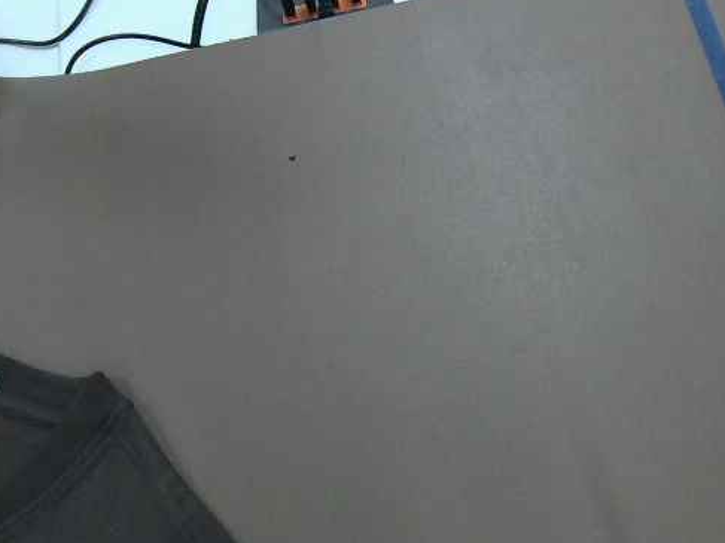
Which of the spot at (560, 150) or the spot at (54, 34) is the shorter distance from the camera?
The spot at (560, 150).

Which of the spot at (548, 319) or the spot at (298, 18) is the shorter distance from the camera?
The spot at (548, 319).

Which of the spot at (369, 518) or the spot at (155, 280) is the shorter distance from the camera?
The spot at (369, 518).

What depth does the camera see the spot at (661, 153) at, in cm? Round it.
Approx. 32 cm.

Let me check the distance from the spot at (548, 319) to the spot at (369, 518). Use cm. Round it.
Approx. 12 cm.

How far does the spot at (54, 34) sit from the spot at (298, 18), in cm? Round it.
Approx. 20 cm.

